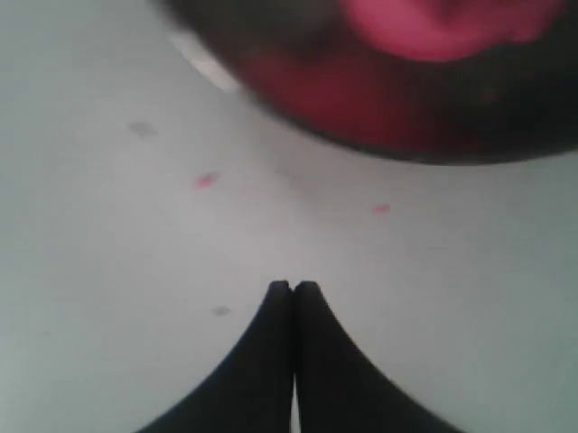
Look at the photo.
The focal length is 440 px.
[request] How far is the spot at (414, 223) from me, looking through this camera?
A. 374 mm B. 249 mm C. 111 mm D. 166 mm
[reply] D.
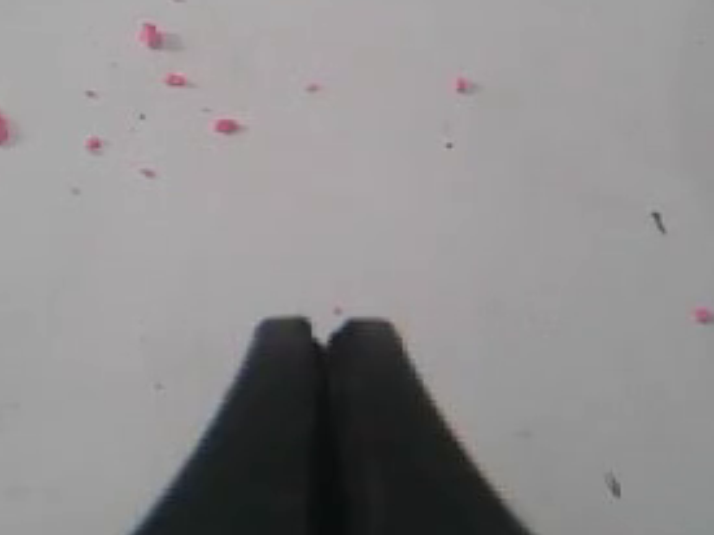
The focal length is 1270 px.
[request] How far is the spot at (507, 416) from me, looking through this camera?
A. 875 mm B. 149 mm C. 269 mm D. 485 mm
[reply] C.
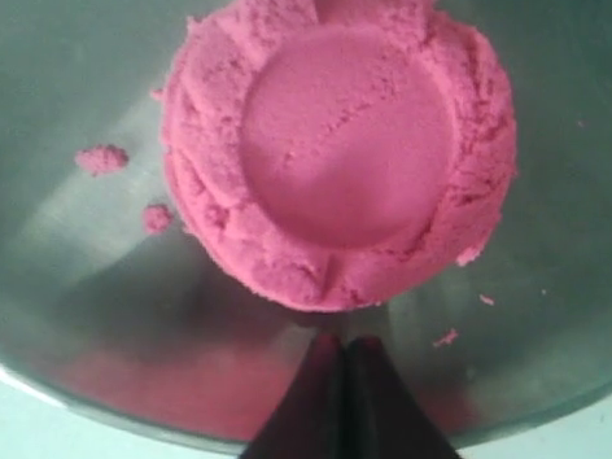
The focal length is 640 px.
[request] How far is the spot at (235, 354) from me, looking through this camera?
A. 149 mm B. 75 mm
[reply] A.
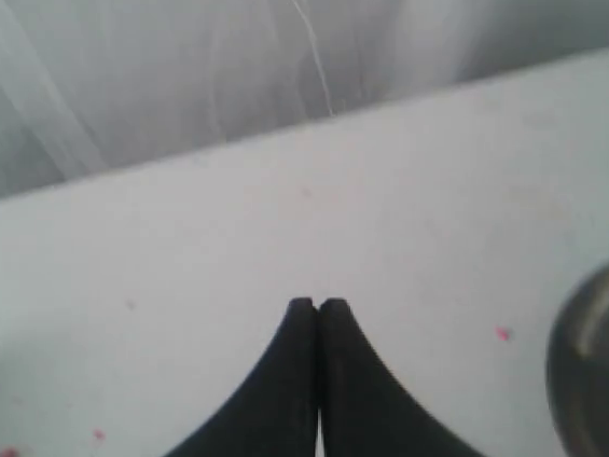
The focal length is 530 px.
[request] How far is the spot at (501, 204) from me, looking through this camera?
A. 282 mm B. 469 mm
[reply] B.
